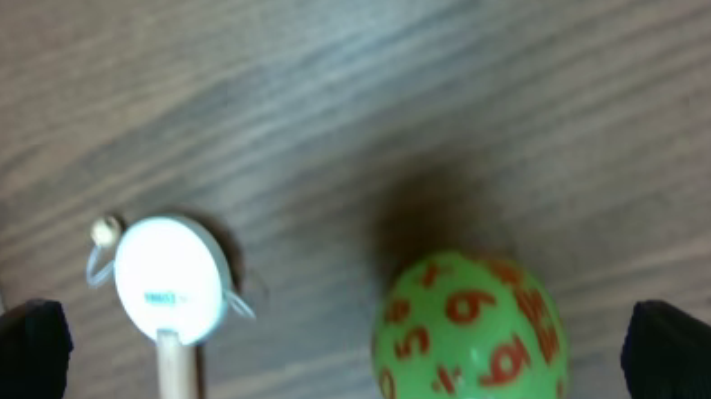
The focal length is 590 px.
The side offset from the fingertips to the wooden handle at (175, 356) works out to 6 cm to the left.
The fingertips would draw even with the green numbered ball at (470, 342) after a forward move of 6 cm.
Along the tool axis, the wooden handle at (175, 356) sits beyond the tool tip by 10 cm.
The lateral shift required before the jaws line up with the green numbered ball at (470, 342) is 4 cm to the right.
